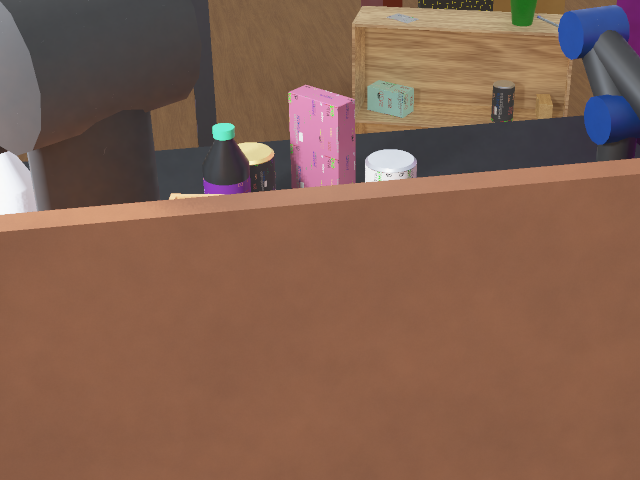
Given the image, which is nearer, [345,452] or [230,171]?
[345,452]

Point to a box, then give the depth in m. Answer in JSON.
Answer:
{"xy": [321, 138], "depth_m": 1.559}

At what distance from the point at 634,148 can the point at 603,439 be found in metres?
0.854

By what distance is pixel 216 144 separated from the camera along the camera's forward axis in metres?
1.470

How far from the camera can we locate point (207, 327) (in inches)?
24.09

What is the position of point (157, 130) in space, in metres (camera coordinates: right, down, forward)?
(-0.618, -0.417, 4.101)

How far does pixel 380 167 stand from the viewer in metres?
1.509

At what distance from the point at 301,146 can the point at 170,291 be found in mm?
1012

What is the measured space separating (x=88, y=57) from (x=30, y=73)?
3.6 centimetres

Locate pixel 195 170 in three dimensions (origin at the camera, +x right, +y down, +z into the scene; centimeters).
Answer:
(-20.4, -11.4, 176.9)

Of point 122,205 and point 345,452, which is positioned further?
point 345,452

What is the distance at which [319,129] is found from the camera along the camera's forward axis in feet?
5.100

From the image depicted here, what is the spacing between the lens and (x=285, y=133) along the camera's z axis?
405.3 centimetres

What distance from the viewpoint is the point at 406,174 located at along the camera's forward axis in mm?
1511

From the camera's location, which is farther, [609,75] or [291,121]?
[291,121]

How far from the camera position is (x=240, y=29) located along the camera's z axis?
5.148m

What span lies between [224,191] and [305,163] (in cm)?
17.1

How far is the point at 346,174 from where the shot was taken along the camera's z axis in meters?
1.579
